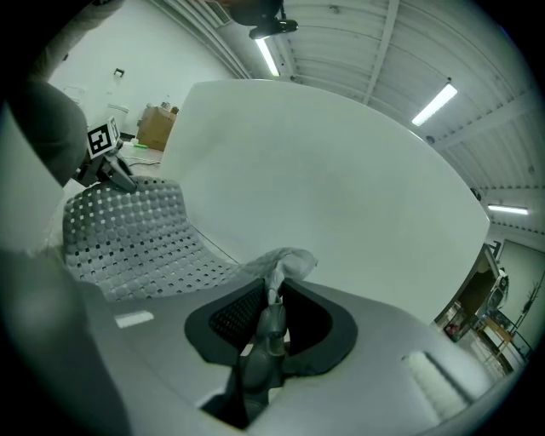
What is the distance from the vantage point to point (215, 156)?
0.374m

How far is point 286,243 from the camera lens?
33.9 centimetres

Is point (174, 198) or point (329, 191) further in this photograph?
point (174, 198)

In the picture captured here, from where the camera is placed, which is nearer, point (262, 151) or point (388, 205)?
point (388, 205)

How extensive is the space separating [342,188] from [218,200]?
358 mm

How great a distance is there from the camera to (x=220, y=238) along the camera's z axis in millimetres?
406

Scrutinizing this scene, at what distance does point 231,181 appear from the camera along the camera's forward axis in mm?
367

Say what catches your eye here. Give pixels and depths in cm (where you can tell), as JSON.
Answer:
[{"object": "tub wall", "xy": [324, 187], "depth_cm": 29.2}, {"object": "mat", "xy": [128, 234]}]

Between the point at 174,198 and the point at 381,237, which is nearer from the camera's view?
the point at 381,237

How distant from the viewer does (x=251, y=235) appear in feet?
1.210

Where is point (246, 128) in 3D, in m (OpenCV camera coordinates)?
(-0.080, -0.255, 0.329)

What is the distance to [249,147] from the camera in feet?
1.099

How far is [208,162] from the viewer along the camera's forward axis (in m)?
0.385

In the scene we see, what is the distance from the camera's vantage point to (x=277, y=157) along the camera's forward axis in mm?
316

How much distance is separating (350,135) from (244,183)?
30.2 cm

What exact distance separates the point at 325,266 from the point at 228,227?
0.306m

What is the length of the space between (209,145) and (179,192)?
18.6 cm

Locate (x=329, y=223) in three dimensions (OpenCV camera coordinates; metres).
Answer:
(0.134, 0.019, 0.299)
